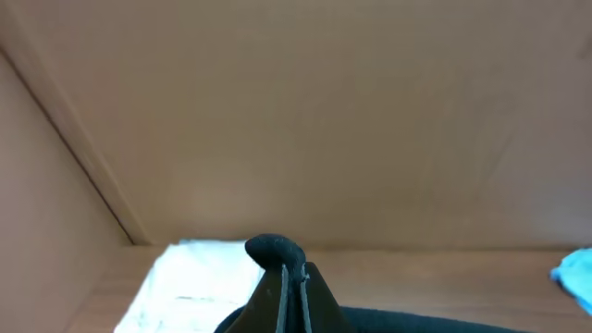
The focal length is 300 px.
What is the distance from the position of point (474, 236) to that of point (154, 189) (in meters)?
0.78

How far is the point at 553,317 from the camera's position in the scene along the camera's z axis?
64.1 centimetres

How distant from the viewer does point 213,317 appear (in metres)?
0.55

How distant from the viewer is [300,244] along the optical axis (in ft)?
2.61

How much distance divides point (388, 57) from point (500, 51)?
17.0cm

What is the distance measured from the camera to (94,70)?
0.50m

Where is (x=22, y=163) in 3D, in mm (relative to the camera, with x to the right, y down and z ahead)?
(-512, -7, 555)

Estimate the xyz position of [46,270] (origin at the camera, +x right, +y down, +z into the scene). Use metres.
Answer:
(-0.522, 0.216, 0.620)

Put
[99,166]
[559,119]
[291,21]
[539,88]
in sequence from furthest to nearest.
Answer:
[99,166] → [559,119] → [539,88] → [291,21]

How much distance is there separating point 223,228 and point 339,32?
0.54 meters

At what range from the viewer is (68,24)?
45.5 centimetres

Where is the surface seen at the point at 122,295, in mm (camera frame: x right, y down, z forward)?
(-420, 309, 717)

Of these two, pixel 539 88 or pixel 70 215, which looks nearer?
pixel 539 88

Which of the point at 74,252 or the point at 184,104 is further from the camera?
the point at 74,252

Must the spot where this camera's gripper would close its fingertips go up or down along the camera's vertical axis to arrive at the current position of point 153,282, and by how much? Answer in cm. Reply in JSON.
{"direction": "down", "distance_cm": 21.2}

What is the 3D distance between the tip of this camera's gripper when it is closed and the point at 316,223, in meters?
0.65

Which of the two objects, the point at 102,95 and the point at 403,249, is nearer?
the point at 102,95

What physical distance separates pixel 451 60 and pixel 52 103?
702mm

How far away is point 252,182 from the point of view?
2.145ft

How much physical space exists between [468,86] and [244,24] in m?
0.37

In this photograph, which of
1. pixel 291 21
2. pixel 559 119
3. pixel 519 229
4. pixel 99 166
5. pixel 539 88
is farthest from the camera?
pixel 519 229

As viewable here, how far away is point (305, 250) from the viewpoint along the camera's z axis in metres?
0.81

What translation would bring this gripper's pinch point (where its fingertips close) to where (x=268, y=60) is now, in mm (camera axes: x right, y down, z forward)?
(-44, -203, 383)

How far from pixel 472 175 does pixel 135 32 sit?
0.67 m

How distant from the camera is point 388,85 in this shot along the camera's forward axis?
49.7cm

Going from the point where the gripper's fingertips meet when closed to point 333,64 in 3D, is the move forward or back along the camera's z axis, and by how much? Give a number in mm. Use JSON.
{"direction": "forward", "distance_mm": 382}

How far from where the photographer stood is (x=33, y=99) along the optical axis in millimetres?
565
